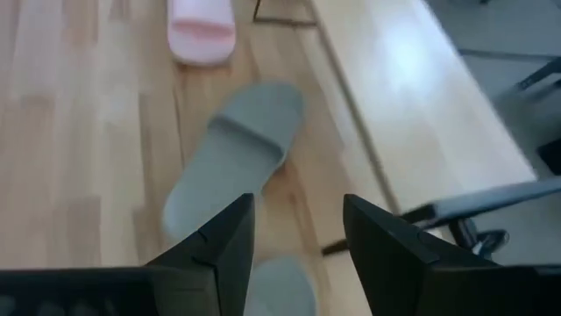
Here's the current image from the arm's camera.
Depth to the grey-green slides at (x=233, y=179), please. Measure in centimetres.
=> roughly 33.1 centimetres
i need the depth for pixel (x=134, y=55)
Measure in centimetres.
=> roughly 39.2 centimetres
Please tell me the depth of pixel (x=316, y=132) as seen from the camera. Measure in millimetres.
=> roughly 436 millimetres
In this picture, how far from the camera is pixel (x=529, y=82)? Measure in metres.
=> roughly 2.409 metres
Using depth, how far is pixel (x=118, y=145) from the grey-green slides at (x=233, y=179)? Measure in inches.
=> roughly 5.5 inches
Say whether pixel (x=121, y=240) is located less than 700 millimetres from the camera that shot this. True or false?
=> true
